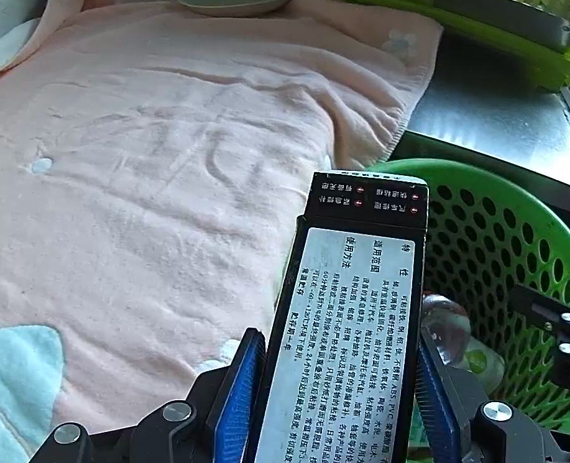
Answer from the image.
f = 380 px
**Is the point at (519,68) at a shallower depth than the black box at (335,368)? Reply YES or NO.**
NO.

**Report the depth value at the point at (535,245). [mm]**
299 millimetres.

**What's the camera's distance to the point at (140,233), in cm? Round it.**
22 centimetres.

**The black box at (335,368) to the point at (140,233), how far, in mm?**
164 millimetres.

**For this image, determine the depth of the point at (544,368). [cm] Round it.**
27 centimetres.

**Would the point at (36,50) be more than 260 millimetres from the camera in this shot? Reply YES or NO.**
YES.

